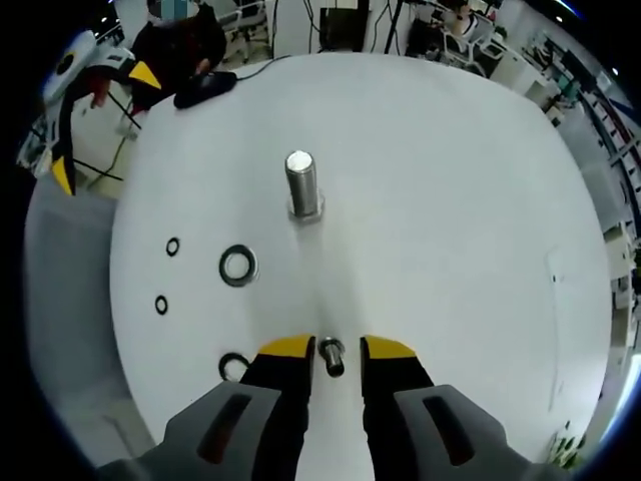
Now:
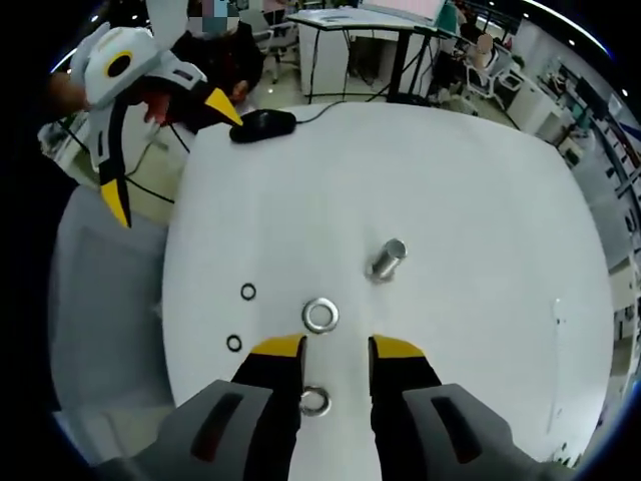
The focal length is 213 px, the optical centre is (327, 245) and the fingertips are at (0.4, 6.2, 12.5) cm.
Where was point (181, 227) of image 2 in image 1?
[130, 200]
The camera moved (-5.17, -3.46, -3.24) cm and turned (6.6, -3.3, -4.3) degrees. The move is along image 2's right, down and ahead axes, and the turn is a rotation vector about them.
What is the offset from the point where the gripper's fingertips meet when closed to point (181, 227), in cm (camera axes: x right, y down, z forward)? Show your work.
In image 1: (130, 200)
Lens distortion: too large to triangulate
Estimated depth: about 23.6 cm
Right of the camera: about -19.4 cm
Down from the camera: about -2.3 cm
From the fingertips = (right, down, depth) - fingertips = (-19.4, -2.3, 23.6) - (0.4, 6.2, 12.5) = (-19.8, -8.5, 11.1) cm
Between the fingers? no
